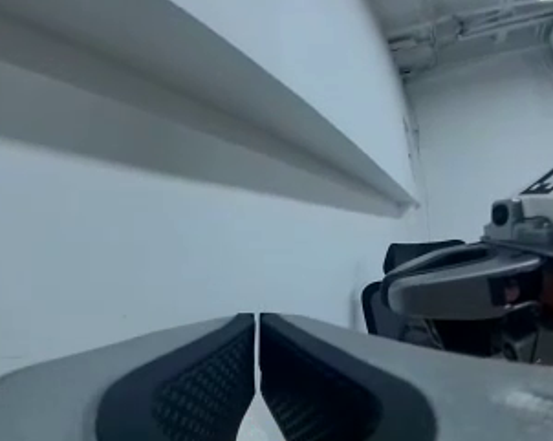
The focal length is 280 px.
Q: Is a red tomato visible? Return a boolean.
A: False
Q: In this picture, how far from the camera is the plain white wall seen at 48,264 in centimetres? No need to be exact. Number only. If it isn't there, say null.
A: 28
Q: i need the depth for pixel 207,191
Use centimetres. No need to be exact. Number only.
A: 51
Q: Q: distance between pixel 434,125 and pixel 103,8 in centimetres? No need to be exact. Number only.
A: 343
